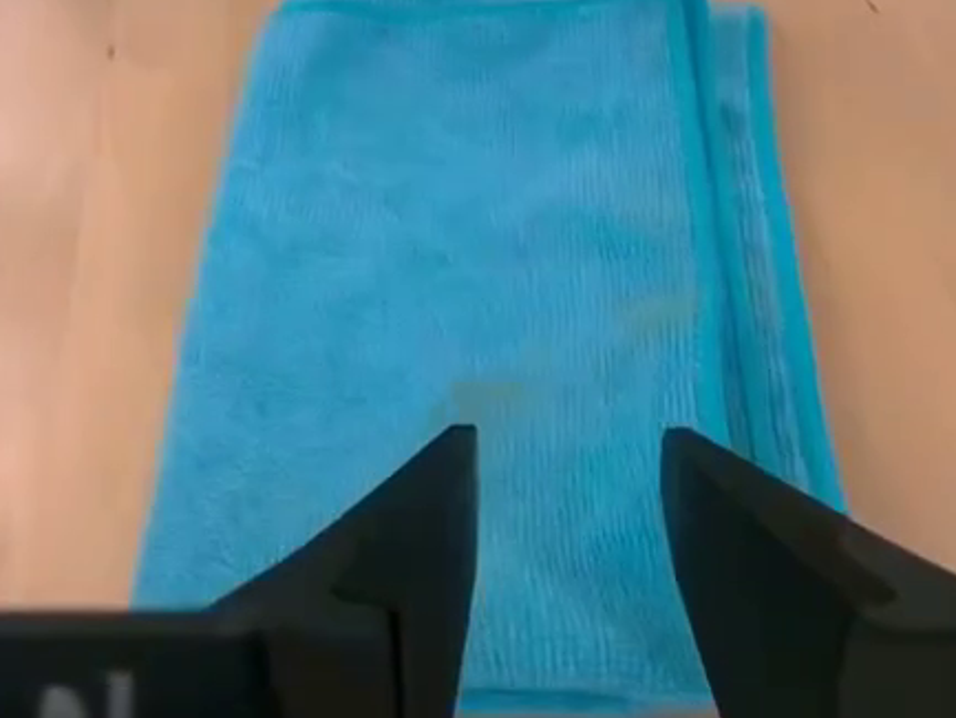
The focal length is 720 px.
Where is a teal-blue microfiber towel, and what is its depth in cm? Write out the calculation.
Pixel: (500, 250)
Opposite edges: (204, 260), (816, 375)
Apparent size = sqrt((816 - 204)^2 + (375 - 260)^2) = 623 px
True size: about 15.7 cm
Distance = focal length * true size / apparent size = 720 * 15.7 / 623 = 18.1 cm
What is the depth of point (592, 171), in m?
0.192
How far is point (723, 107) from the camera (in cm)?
19.9
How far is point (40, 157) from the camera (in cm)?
24.3
